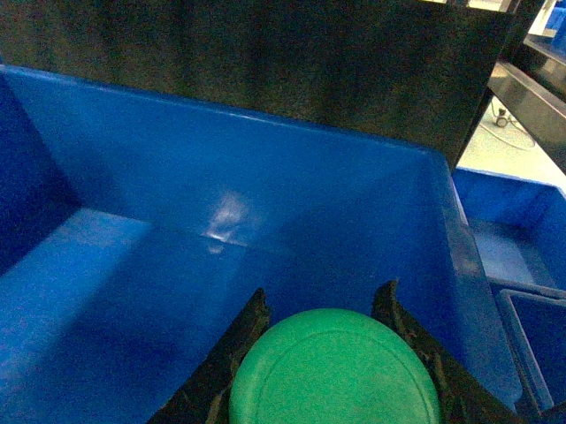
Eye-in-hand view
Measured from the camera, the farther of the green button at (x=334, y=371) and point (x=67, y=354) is point (x=67, y=354).
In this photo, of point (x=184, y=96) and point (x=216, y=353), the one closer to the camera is point (x=216, y=353).
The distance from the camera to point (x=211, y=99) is 13.3 inches.
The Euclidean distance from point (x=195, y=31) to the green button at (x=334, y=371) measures 12.5 inches.
